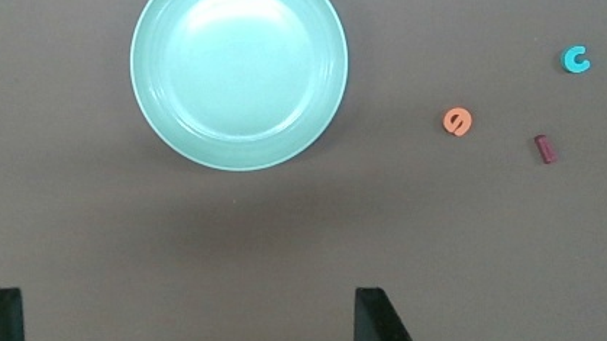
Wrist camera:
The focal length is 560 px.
if the hand moves 15 centimetres straight ahead, does it still fall short of the green plate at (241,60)
Format: JSON
Answer: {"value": true}
How should I move — left/right, up/down — so the gripper aims at the green plate? (Unit: cm) Format: JSON Count right and down as positive.
Answer: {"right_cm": 2.4, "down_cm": -5.6}
